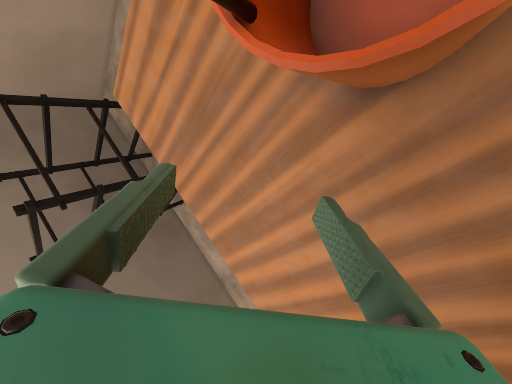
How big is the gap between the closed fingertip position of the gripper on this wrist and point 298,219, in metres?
0.146

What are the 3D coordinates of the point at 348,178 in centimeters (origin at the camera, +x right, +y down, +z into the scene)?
(10.3, -1.5, 22.2)

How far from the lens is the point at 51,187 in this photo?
0.795 meters

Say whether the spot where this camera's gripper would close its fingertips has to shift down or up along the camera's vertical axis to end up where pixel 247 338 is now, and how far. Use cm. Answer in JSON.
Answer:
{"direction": "down", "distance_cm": 2.7}

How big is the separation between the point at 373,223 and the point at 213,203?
251 mm

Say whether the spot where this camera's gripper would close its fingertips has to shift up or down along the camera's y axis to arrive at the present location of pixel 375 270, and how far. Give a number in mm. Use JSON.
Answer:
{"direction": "down", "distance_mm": 33}

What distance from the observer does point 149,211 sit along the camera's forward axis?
0.100 metres

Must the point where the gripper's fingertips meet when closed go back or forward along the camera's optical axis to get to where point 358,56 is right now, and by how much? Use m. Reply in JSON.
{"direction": "back", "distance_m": 0.073}

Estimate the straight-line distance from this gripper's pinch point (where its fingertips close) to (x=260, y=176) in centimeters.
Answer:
14.3

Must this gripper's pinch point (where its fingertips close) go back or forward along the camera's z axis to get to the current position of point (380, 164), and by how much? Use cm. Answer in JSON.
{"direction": "forward", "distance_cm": 5.5}

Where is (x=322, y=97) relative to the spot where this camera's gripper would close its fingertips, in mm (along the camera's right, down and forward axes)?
(75, -102, 66)

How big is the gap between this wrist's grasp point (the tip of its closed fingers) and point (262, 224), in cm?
17.3

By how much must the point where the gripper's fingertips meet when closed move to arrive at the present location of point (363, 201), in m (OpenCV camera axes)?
(0.123, 0.009, 0.074)

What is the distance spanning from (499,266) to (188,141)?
1.328 ft

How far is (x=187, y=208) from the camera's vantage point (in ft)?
5.830

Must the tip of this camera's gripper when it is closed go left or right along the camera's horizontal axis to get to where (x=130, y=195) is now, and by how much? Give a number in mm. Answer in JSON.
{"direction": "left", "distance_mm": 53}

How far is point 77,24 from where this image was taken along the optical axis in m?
1.466

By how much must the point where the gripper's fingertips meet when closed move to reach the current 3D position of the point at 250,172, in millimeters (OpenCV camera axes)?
(-4, -31, 149)

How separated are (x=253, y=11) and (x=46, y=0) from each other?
2.126 metres

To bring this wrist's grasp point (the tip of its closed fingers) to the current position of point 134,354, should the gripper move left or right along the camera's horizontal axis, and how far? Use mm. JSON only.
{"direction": "left", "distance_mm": 16}
